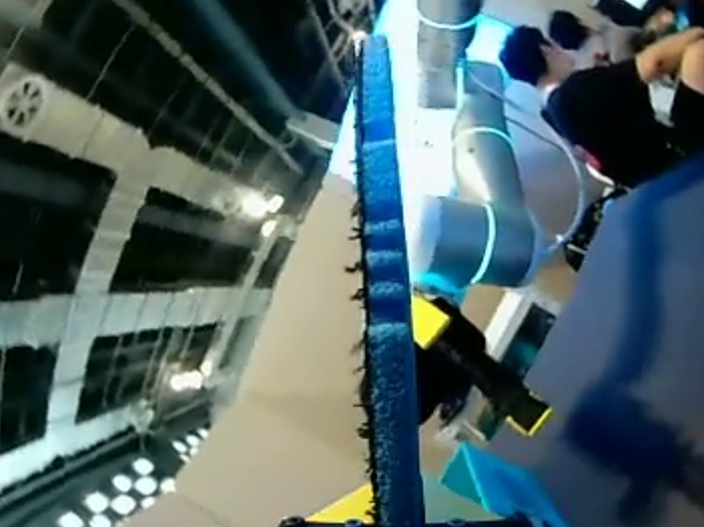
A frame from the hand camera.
- How far from the camera would you say the surface at <490, 297> is? Use meters. Answer in a sentence.
- Relative to the camera, the surface at <490, 297> sits at a depth of 2.21m.
- Depth-wise, the surface at <185, 217> or the surface at <484, 251>: which comes first? Answer in a sentence.
- Of the surface at <185, 217> and the surface at <484, 251>, nearest the camera position is the surface at <484, 251>.
- Give me the depth of the surface at <63, 295>. Use meters. Answer in a sentence.
- Looking through the camera, the surface at <63, 295> is about 4.07m away.
- Guess how far the surface at <159, 331> is from the lens. Use meters. Answer in a sentence.
- From where the picture was taken, the surface at <159, 331> is about 5.83m away.
